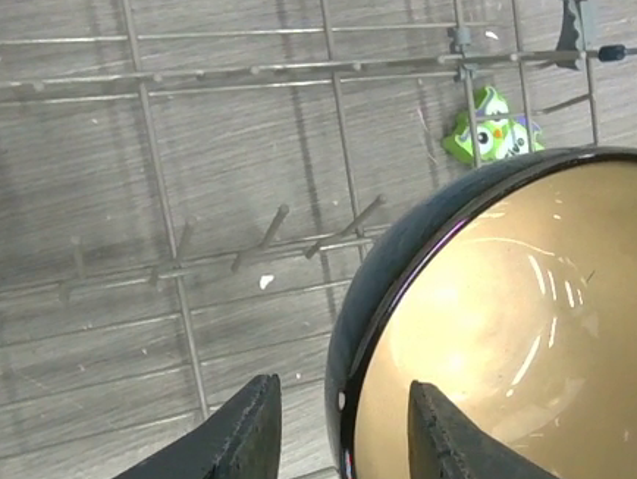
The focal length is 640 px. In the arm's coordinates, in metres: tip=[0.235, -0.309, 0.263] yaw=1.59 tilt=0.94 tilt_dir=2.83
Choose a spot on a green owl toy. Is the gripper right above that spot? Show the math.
Green owl toy: pixel (505, 130)
Going straight down, the gripper lands at: (341, 392)
Error right in the image ≈ 0.213 m
Error up in the image ≈ 0.142 m
Image right, in the arm's axes = (cos(yaw), sin(yaw)) = (cos(1.59), sin(1.59)) = (-0.019, 1.000)
Image up, in the arm's axes = (-sin(yaw), cos(yaw)) = (-1.000, -0.019)
Move = error right · image right + error up · image up = 0.213 · (-0.019, 1.000) + 0.142 · (-1.000, -0.019) = (-0.146, 0.210) m
Target = tip + move = (0.235, -0.309) + (-0.146, 0.210) = (0.089, -0.099) m
Distance to move = √((-0.146)² + 0.210²) = 0.256 m
Lined up (within 0.02 m)? 0.256 ≥ 0.02, so no
